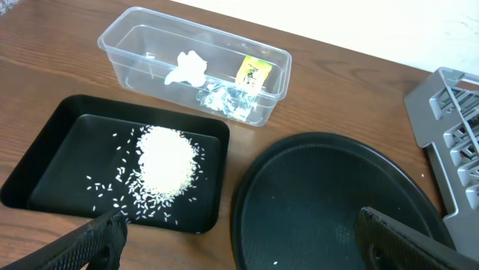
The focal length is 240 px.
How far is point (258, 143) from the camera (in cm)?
45.3
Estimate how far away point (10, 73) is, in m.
0.440
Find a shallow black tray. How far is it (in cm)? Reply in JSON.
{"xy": [72, 153], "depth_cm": 37.5}
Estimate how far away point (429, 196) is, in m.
0.456
